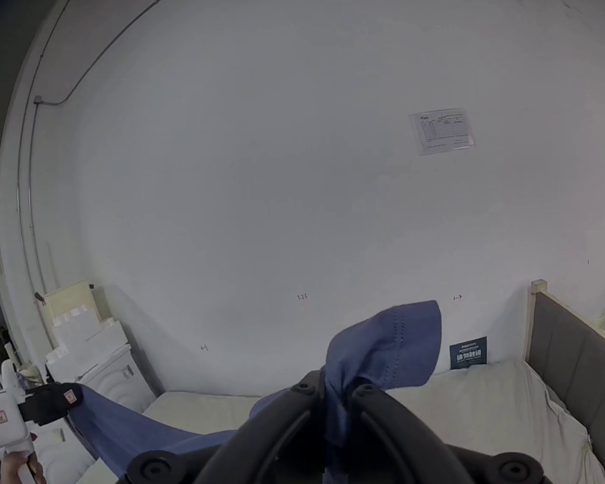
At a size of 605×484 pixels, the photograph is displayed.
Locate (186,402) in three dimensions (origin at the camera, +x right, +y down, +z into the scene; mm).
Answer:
(-672, 839, 1053)

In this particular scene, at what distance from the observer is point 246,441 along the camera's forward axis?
0.052 m

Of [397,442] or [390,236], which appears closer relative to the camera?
[397,442]

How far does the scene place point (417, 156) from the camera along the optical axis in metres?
0.769

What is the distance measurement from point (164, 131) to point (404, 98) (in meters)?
1.100

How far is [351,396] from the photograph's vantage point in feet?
0.254

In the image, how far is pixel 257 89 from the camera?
0.892 m

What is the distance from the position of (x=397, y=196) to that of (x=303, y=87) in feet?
1.826

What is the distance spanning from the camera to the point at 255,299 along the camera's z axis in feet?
3.354

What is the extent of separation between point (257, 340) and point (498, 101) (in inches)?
57.01

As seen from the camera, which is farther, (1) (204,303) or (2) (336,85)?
(1) (204,303)

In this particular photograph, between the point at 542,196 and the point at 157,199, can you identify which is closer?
the point at 542,196

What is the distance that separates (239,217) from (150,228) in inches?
22.62

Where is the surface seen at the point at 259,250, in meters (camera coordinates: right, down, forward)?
(-0.175, 0.031, 0.983)

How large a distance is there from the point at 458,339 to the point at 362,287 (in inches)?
18.62

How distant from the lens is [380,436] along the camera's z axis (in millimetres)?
53

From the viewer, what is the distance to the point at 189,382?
1250 mm

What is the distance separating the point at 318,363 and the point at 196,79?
1.446 m

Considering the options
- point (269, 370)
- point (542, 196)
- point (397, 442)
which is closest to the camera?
point (397, 442)

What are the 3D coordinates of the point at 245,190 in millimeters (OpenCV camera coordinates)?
(-230, -207, 964)

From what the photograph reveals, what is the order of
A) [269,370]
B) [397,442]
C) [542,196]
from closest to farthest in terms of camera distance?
[397,442] < [542,196] < [269,370]

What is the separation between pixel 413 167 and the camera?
0.780m

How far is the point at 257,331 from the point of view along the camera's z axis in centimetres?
104.2
